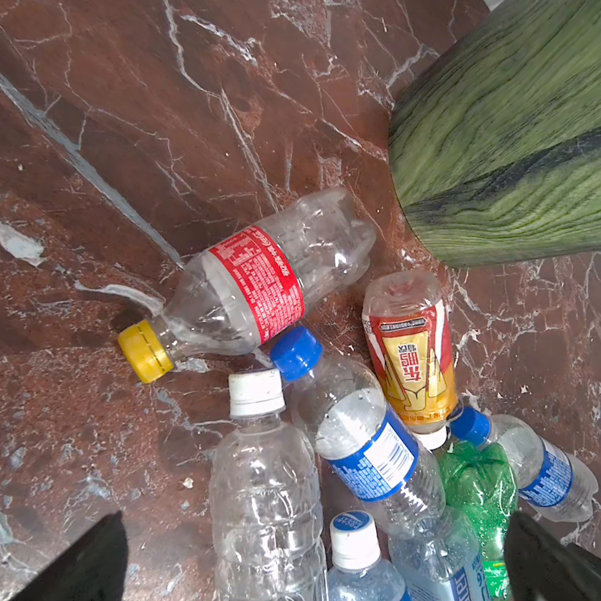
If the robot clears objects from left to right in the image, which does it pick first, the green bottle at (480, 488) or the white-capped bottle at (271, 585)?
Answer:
the white-capped bottle
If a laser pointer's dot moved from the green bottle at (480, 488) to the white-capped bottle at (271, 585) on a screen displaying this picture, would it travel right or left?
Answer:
left
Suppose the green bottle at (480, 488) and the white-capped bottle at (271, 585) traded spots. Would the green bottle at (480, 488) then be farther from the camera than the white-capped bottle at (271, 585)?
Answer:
no
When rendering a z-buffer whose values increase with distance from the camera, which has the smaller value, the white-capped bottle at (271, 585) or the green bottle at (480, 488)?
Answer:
the white-capped bottle
